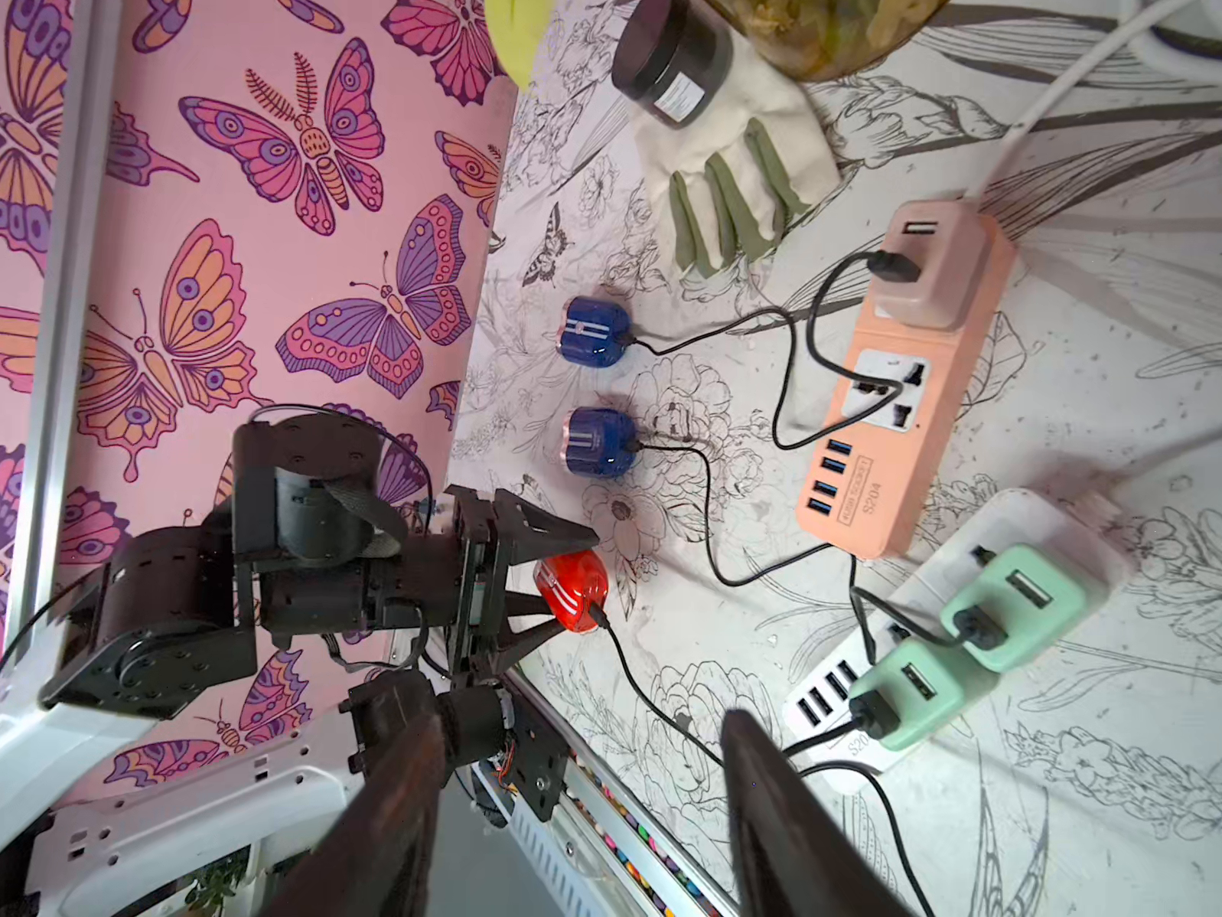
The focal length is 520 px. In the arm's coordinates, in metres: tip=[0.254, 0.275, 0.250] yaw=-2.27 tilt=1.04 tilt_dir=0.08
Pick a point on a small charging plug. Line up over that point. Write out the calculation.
Small charging plug: at (926, 268)
Spot straight below the gripper: (914, 651)
Error right in the image ≈ 0.021 m
Error up in the image ≈ 0.139 m
Image right, in the arm's axes = (cos(yaw), sin(yaw)) = (cos(-2.27), sin(-2.27)) = (-0.644, -0.765)
Image up, in the arm's axes = (-sin(yaw), cos(yaw)) = (0.765, -0.644)
Move = error right · image right + error up · image up = 0.021 · (-0.644, -0.765) + 0.139 · (0.765, -0.644) = (0.093, -0.106) m
Target = tip + move = (0.254, 0.275) + (0.093, -0.106) = (0.347, 0.169) m
Distance to move = √(0.093² + (-0.106)²) = 0.141 m
Lined up already (within 0.02 m)? 0.141 ≥ 0.02, so no
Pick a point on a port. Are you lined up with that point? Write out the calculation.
Port: at (1018, 580)
Spot straight below the gripper: (914, 651)
Error right in the image ≈ 0.033 m
Error up in the image ≈ 0.026 m
Image right, in the arm's axes = (cos(yaw), sin(yaw)) = (cos(-2.27), sin(-2.27)) = (-0.644, -0.765)
Image up, in the arm's axes = (-sin(yaw), cos(yaw)) = (0.765, -0.644)
Move = error right · image right + error up · image up = 0.033 · (-0.644, -0.765) + 0.026 · (0.765, -0.644) = (-0.001, -0.042) m
Target = tip + move = (0.254, 0.275) + (-0.001, -0.042) = (0.253, 0.233) m
Distance to move = √((-0.001)² + (-0.042)²) = 0.042 m
Lined up (within 0.02 m)? 0.042 ≥ 0.02, so no
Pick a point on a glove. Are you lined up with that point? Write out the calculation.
Glove: at (738, 172)
Spot straight below the gripper: (914, 651)
Error right in the image ≈ -0.098 m
Error up in the image ≈ 0.281 m
Image right, in the arm's axes = (cos(yaw), sin(yaw)) = (cos(-2.27), sin(-2.27)) = (-0.644, -0.765)
Image up, in the arm's axes = (-sin(yaw), cos(yaw)) = (0.765, -0.644)
Move = error right · image right + error up · image up = -0.098 · (-0.644, -0.765) + 0.281 · (0.765, -0.644) = (0.278, -0.106) m
Target = tip + move = (0.254, 0.275) + (0.278, -0.106) = (0.532, 0.169) m
Distance to move = √(0.278² + (-0.106)²) = 0.298 m
Lined up (within 0.02 m)? 0.298 ≥ 0.02, so no
